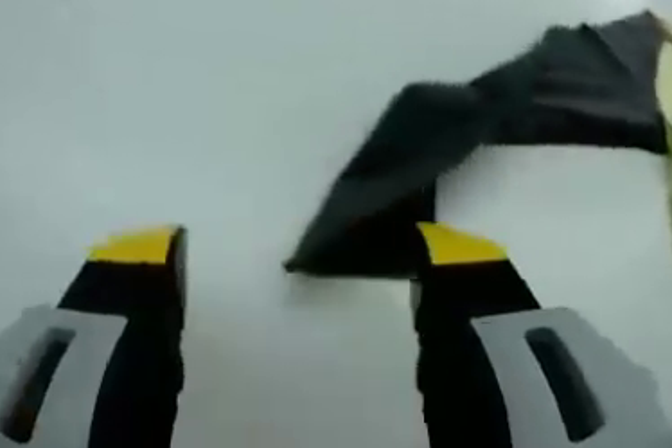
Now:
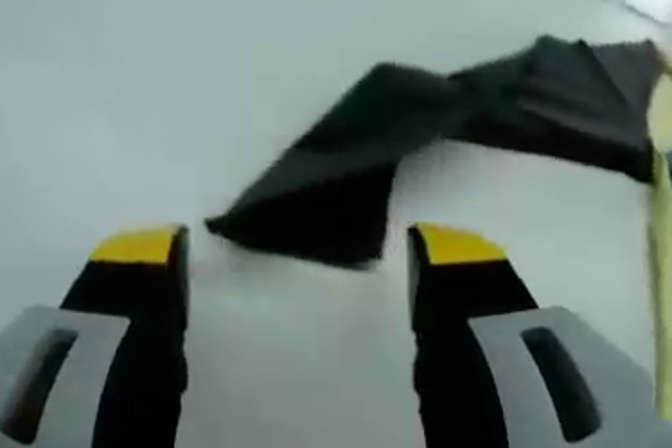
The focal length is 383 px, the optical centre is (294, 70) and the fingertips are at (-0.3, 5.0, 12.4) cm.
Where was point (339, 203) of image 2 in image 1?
[393, 226]
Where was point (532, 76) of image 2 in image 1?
[547, 71]
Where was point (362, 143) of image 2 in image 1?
[403, 164]
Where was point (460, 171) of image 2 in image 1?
[489, 174]
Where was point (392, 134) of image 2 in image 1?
[428, 151]
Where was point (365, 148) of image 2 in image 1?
[407, 169]
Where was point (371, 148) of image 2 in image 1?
[411, 168]
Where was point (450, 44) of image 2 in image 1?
[459, 48]
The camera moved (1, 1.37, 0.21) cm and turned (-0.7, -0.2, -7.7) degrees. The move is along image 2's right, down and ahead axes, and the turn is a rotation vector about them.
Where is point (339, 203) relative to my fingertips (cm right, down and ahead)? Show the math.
In image 1: (393, 226)
Lens distortion: too large to triangulate
Depth by eye ≈ 14.8 cm
Right of the camera ≈ 1.8 cm
Down from the camera ≈ 5.3 cm
Offset = (right, down, depth) - fingertips = (1.8, 5.3, 14.8) - (-0.3, 5.0, 12.4) = (2.1, 0.3, 2.4) cm
If I closed now, would that point be between the fingertips? no
